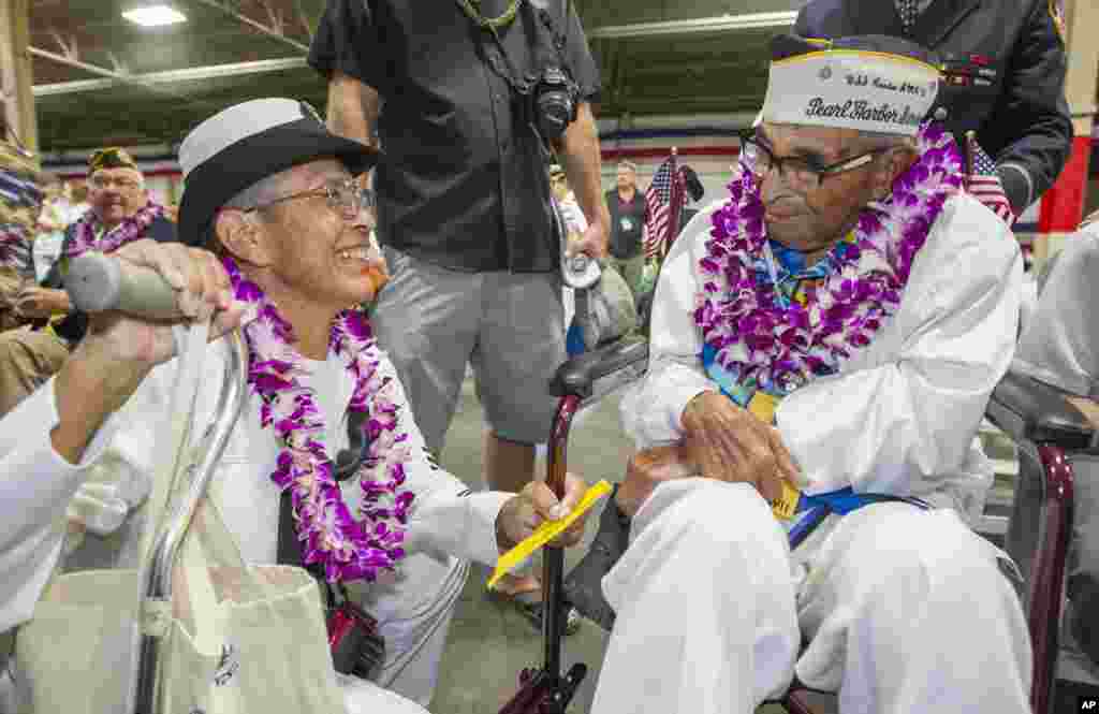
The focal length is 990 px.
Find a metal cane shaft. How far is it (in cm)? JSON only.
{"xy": [179, 527], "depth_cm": 92.4}
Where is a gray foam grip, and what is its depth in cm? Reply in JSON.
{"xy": [119, 288], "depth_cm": 86.7}
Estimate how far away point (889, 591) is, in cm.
127.6
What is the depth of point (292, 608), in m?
1.03
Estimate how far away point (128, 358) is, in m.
1.04
